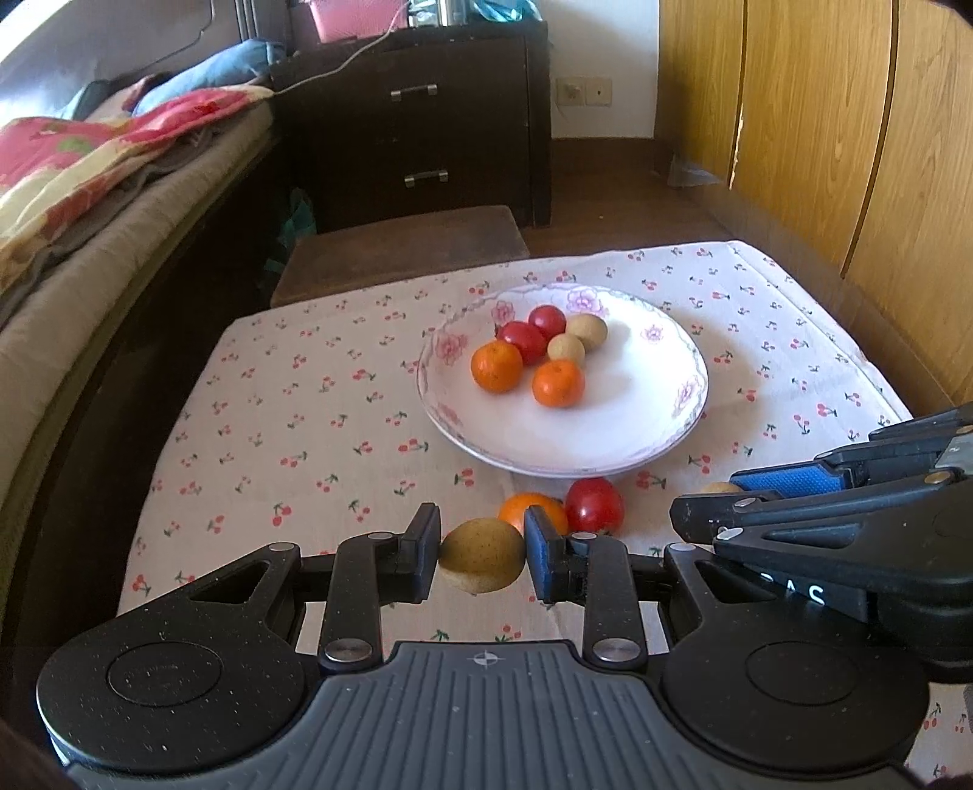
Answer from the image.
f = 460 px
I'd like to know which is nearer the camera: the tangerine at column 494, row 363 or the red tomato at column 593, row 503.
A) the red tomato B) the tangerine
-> A
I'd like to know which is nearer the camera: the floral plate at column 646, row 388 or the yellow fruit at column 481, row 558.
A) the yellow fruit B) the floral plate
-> A
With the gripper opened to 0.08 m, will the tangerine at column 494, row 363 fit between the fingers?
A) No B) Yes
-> B
